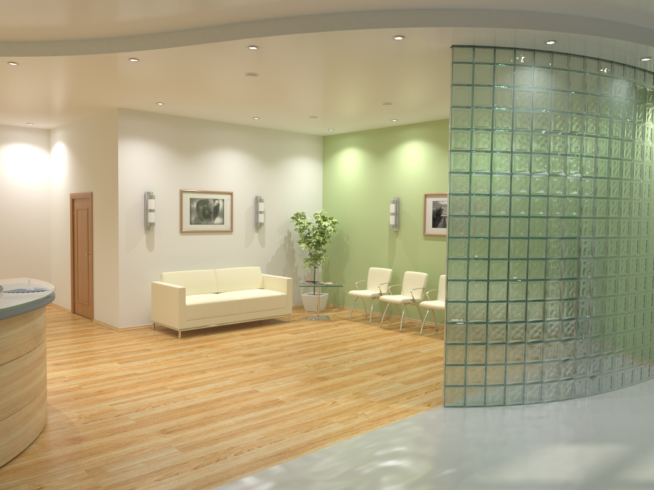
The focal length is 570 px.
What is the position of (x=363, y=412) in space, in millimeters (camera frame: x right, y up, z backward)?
(335, -1528, -5163)

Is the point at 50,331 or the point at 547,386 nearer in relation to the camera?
the point at 547,386

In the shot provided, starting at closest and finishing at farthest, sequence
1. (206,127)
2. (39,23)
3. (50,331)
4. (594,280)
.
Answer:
(39,23)
(594,280)
(50,331)
(206,127)

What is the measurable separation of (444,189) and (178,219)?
431 cm

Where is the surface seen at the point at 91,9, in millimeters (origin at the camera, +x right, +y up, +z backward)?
(-1979, 1985, -4763)

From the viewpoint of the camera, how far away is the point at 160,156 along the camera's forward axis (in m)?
8.87

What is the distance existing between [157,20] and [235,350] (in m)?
4.17

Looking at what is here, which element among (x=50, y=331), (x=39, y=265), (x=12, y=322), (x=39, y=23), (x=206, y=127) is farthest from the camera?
(x=39, y=265)

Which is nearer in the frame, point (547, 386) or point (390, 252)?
point (547, 386)

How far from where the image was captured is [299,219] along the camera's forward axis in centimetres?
1040

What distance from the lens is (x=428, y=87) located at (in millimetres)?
6810

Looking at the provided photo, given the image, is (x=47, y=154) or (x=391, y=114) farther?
(x=47, y=154)

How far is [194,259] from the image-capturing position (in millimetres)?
9361

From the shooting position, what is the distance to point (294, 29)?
4.88 m

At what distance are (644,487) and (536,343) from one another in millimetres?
1773

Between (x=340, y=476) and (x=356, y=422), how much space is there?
105cm

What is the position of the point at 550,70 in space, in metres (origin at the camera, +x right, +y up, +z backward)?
(2.09, 1.64, -5.31)

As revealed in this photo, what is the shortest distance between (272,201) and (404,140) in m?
2.63

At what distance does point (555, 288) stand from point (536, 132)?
1.50 m

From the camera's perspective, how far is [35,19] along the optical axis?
5035 millimetres

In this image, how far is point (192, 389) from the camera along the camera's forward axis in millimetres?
5776

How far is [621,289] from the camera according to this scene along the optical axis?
5.90 m

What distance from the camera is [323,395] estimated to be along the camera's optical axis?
18.5 feet
